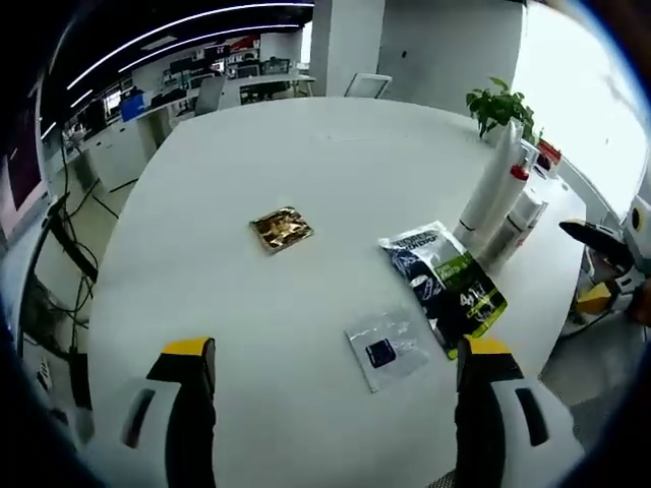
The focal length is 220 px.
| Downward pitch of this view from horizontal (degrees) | 49 |
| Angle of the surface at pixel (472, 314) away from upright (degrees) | 87 |
